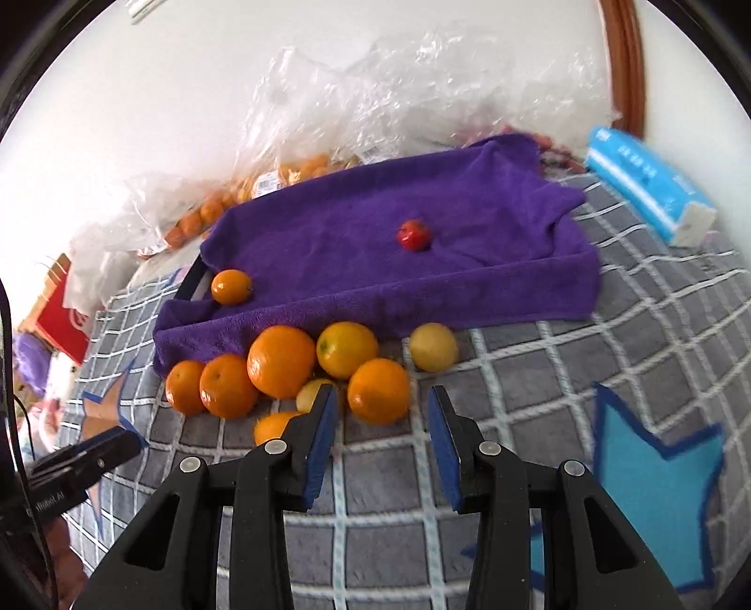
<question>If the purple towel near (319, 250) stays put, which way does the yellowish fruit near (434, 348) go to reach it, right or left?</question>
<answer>left</answer>
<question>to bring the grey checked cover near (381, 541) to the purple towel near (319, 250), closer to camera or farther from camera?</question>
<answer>farther</answer>
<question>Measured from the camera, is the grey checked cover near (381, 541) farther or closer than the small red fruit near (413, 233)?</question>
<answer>closer</answer>
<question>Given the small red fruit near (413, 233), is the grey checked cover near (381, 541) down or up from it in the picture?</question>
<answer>down</answer>
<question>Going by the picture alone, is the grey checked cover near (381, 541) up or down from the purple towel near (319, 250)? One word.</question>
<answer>down</answer>
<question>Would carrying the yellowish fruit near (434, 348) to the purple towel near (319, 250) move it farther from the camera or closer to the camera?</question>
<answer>farther</answer>
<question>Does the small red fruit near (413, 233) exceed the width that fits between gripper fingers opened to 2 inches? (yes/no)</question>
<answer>No</answer>
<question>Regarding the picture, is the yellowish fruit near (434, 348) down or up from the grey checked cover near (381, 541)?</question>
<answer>up</answer>
